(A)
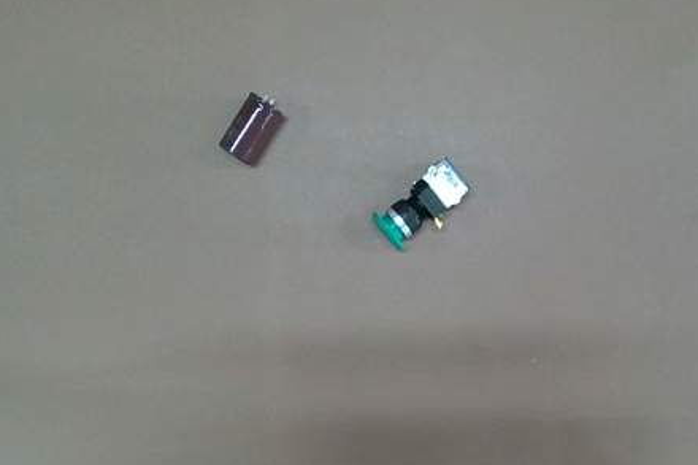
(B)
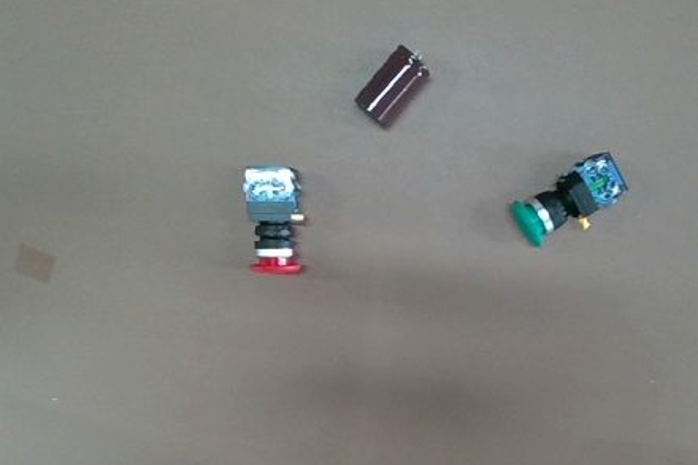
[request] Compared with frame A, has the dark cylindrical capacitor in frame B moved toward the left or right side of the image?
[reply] right
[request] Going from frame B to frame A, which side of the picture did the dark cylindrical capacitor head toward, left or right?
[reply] left
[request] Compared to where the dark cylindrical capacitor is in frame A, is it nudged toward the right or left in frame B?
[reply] right
